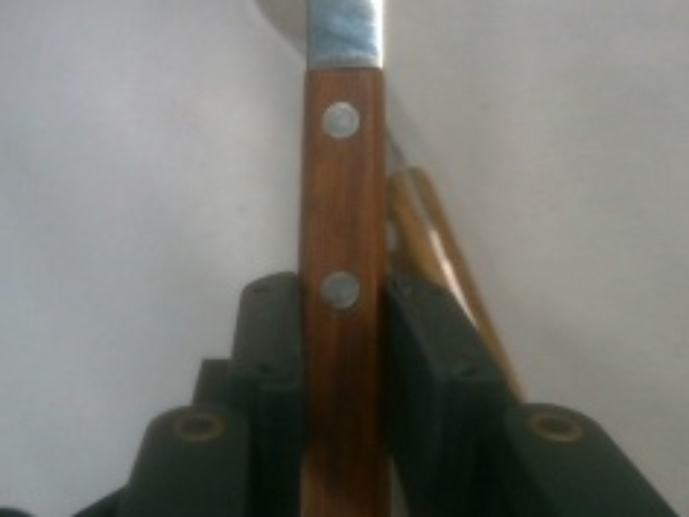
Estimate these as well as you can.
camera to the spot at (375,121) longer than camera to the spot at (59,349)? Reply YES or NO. NO
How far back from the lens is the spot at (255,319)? Roughly 8.5 centimetres
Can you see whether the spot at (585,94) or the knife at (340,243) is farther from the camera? The spot at (585,94)
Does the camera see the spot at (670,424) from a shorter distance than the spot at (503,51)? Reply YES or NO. YES
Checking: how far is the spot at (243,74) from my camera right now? Roughly 15.1 centimetres
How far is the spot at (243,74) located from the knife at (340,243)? Roughly 7.5 centimetres
